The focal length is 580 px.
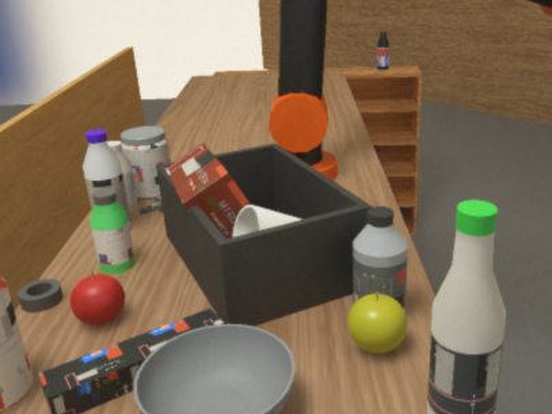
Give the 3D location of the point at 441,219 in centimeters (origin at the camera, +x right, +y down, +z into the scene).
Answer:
(77.0, 5.7, 266.6)

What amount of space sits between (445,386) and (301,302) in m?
0.269

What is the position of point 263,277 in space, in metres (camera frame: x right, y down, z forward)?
(-0.014, 0.083, 0.693)

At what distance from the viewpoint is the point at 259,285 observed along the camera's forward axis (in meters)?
0.695

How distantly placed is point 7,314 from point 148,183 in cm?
50.7

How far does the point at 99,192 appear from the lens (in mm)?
834

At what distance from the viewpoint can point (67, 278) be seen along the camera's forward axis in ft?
2.789

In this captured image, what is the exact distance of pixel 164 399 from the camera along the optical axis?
588 mm

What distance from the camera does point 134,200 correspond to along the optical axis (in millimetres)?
1050

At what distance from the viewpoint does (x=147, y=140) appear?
105.1cm

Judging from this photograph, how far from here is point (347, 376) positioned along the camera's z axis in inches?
24.39

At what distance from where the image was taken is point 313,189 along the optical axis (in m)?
0.845

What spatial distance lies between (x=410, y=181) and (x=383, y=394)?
82.20 inches

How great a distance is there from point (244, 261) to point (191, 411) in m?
0.172
